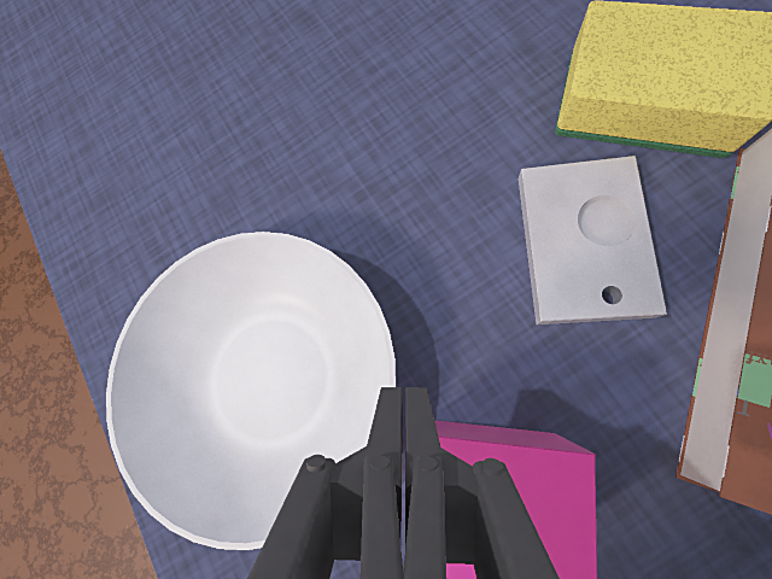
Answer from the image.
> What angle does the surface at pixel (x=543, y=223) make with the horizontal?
~0°
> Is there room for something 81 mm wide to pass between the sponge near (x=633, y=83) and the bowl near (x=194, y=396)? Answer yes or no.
yes
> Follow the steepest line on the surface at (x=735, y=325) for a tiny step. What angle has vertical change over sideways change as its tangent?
~90°
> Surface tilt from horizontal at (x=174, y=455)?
~43°
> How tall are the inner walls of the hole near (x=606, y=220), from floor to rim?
~6 mm
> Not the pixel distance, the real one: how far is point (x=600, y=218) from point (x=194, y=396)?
~263 mm
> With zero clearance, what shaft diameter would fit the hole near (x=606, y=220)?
~30 mm
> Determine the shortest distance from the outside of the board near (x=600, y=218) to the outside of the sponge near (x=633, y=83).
~14 mm
